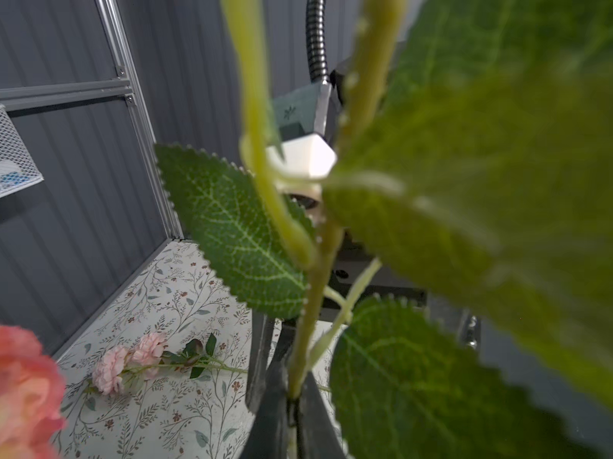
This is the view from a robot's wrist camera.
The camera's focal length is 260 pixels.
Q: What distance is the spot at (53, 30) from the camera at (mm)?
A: 492 mm or so.
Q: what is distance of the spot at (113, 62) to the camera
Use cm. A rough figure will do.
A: Roughly 63 cm from the viewpoint.
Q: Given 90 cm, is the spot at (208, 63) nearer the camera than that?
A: Yes
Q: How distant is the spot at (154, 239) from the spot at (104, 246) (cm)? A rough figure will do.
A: About 19 cm.
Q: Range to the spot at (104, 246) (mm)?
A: Approximately 647 mm.
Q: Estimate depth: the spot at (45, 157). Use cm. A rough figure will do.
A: About 49 cm.
